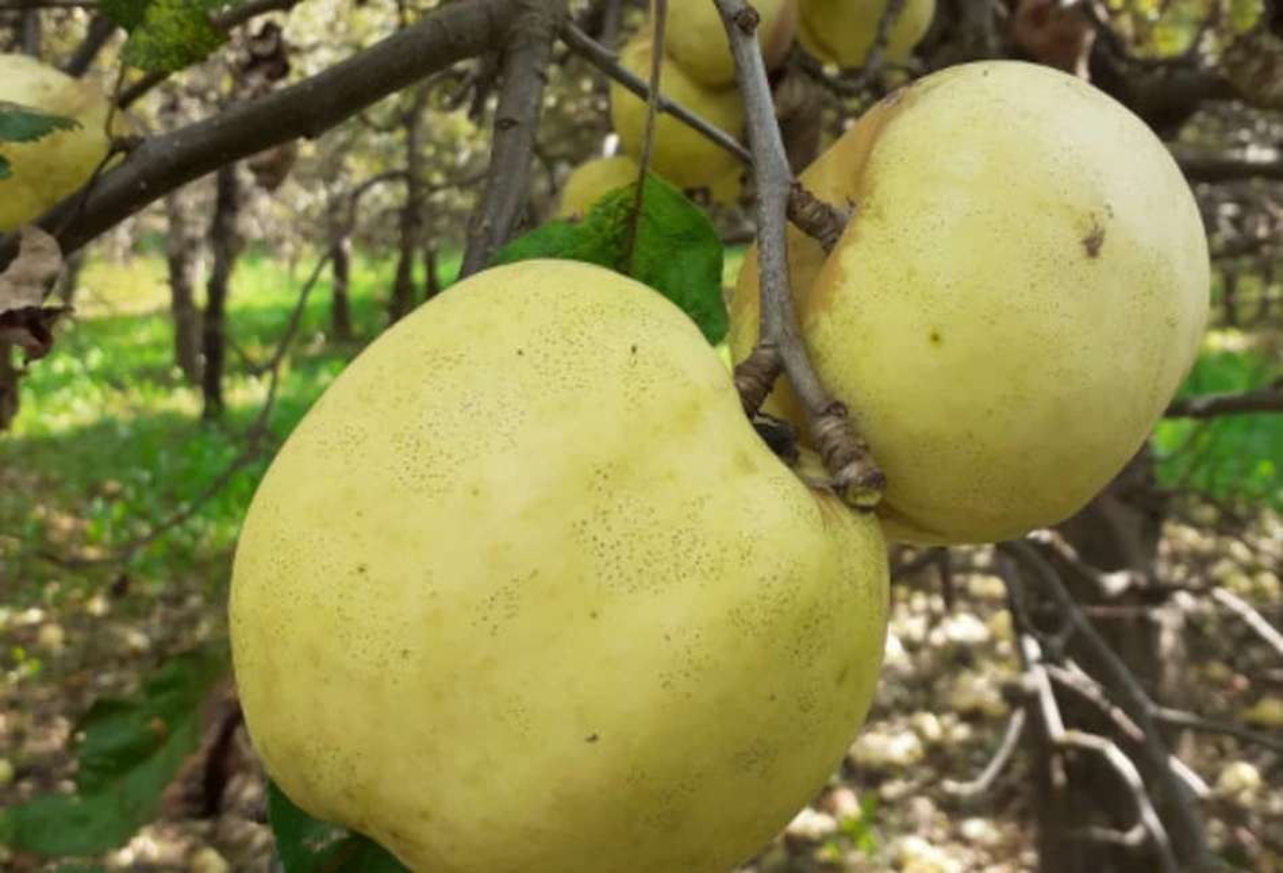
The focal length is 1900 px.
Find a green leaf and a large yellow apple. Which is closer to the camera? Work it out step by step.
Green leaf: pixel (656, 249), depth ≈ 34.2 cm
Large yellow apple: pixel (998, 296), depth ≈ 29.4 cm
Compare the depths: 29.4 < 34.2
Closer: large yellow apple
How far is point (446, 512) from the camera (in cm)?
26.9
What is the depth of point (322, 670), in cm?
27.1
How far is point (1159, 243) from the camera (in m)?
0.30
